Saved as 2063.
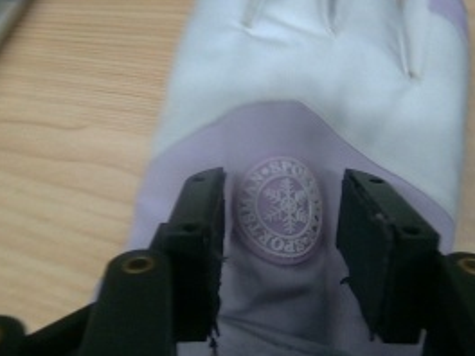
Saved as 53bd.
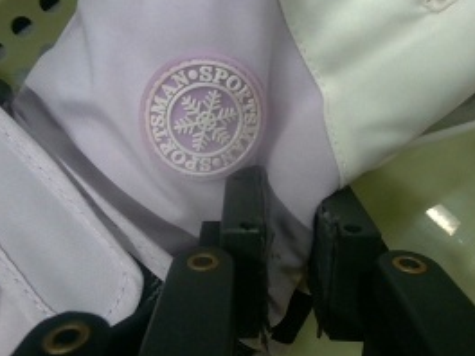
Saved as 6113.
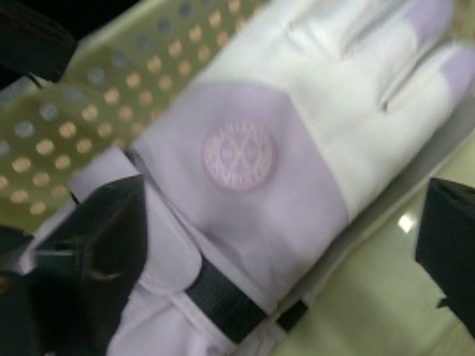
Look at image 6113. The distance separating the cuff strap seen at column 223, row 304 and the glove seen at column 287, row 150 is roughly 7 cm.
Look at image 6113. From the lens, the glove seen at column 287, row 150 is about 16 cm away.
